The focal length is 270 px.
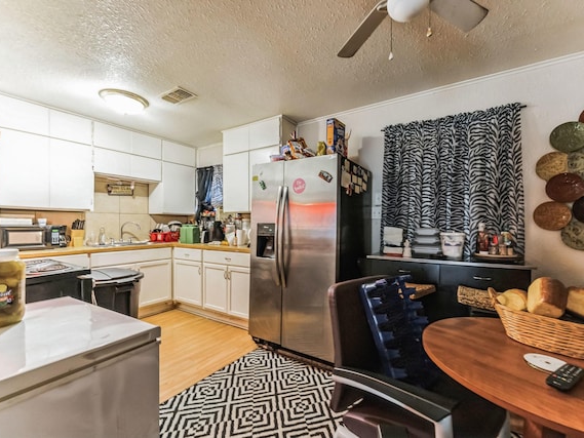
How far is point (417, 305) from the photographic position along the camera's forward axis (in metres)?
1.31

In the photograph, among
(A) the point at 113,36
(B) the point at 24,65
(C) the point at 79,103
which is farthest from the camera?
(C) the point at 79,103

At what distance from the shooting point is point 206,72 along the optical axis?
7.44ft

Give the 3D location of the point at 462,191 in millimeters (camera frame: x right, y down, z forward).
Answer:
(1432, -231, 2208)

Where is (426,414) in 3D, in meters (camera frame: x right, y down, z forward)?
(0.37, 0.53, 0.72)

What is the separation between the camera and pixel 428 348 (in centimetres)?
93

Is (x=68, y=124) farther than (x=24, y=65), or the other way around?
(x=68, y=124)

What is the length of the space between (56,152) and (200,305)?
226cm

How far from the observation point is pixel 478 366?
2.59 ft

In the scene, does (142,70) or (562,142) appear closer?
(562,142)

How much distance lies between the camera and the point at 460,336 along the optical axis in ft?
3.30

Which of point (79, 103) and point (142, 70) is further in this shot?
point (79, 103)

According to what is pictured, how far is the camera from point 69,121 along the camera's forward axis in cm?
309

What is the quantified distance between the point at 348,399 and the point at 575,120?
2448 millimetres

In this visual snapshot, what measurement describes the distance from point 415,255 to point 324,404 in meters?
1.32

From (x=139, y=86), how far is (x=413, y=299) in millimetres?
2811

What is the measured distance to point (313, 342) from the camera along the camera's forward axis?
2.30 m

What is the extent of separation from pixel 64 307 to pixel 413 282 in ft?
6.87

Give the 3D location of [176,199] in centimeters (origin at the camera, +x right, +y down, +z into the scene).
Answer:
(-169, -29, 409)

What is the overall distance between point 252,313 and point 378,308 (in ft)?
5.96

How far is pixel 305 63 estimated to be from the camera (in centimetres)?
209

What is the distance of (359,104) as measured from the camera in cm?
277

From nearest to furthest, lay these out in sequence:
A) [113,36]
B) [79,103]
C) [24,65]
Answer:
1. [113,36]
2. [24,65]
3. [79,103]
